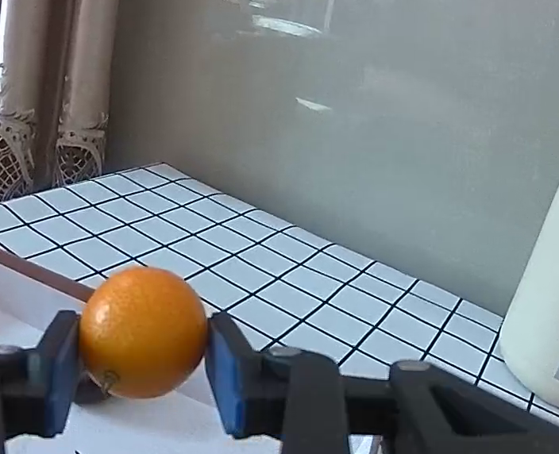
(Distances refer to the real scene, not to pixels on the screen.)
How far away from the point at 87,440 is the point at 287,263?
285mm

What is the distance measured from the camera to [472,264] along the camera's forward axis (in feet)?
1.842

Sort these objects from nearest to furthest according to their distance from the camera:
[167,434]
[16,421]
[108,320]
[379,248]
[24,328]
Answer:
1. [16,421]
2. [108,320]
3. [167,434]
4. [24,328]
5. [379,248]

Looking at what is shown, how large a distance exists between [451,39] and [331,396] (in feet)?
1.662

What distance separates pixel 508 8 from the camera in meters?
0.490

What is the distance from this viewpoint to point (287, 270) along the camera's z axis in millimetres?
527

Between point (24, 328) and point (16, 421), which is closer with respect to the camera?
point (16, 421)

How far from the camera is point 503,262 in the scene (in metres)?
0.544

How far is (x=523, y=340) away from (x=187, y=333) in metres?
0.376

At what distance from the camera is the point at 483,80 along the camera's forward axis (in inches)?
20.48

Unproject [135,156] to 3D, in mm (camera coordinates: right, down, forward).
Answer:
(-185, -91, 746)

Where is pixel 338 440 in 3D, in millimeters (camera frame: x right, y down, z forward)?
(9, 27, 73)

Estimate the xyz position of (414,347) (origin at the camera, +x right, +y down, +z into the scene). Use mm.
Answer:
(109, 94, 455)

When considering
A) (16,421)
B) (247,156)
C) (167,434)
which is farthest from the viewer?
(247,156)

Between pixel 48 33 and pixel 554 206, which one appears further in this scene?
pixel 48 33

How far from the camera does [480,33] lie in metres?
0.510

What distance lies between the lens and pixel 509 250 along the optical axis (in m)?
0.539

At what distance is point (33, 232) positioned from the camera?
0.477 m

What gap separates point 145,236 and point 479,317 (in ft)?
1.030

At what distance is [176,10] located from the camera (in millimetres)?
668

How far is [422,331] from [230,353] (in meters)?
0.394

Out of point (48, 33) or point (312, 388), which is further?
point (48, 33)

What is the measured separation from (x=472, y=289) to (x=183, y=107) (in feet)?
1.286
